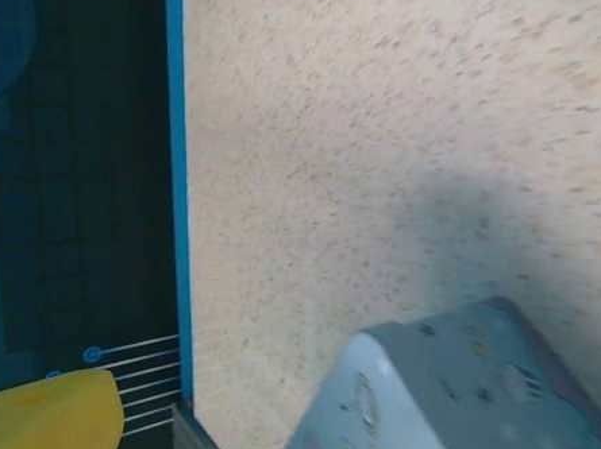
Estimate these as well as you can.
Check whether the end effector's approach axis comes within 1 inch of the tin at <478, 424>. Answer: no
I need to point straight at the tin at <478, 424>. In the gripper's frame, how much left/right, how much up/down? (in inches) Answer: right 1.3 inches, down 2.8 inches
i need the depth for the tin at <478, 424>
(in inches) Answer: ~6.8 inches
